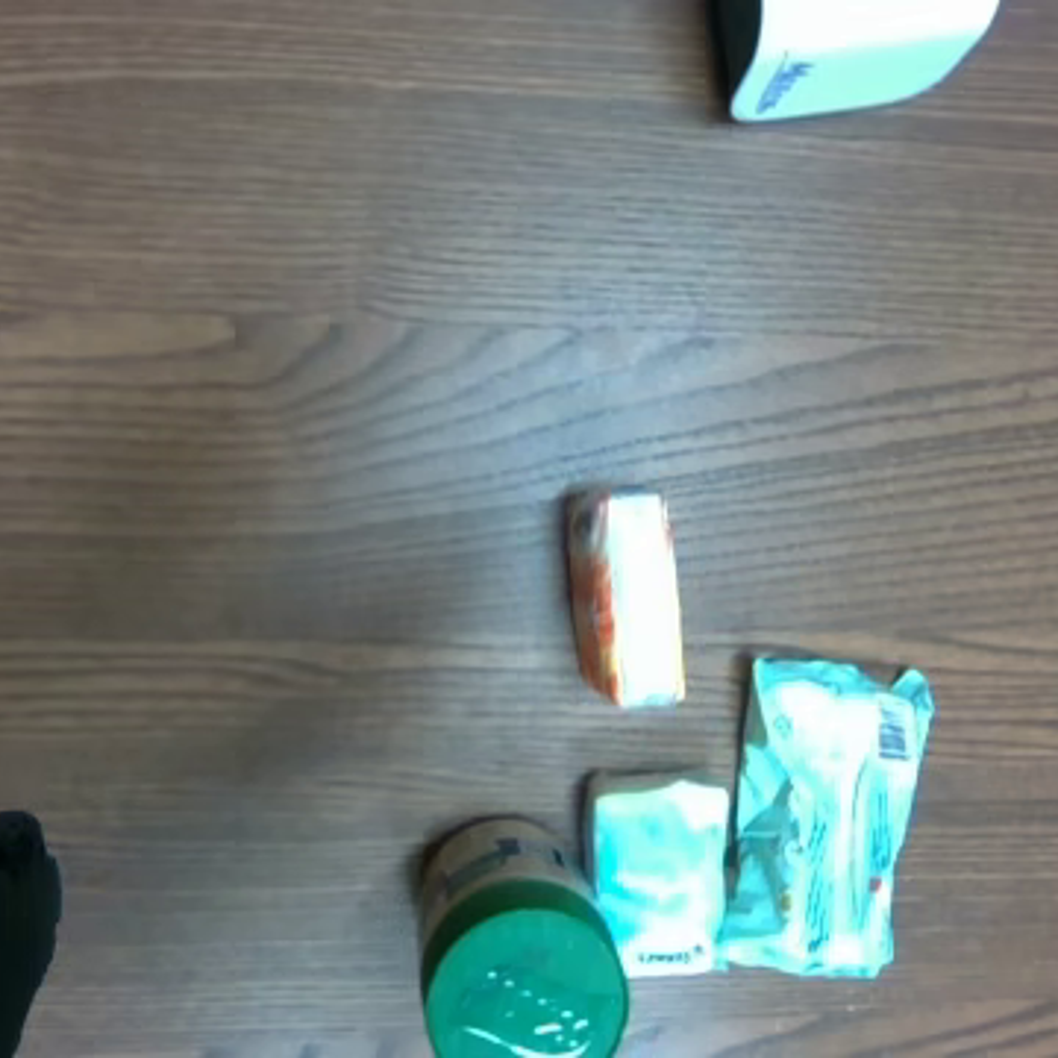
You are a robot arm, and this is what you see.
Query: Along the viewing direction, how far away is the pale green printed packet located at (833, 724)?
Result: Around 37.1 centimeters
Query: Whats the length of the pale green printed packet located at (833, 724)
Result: Around 11.6 centimeters
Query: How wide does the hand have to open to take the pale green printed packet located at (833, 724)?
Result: Around 6.4 centimeters
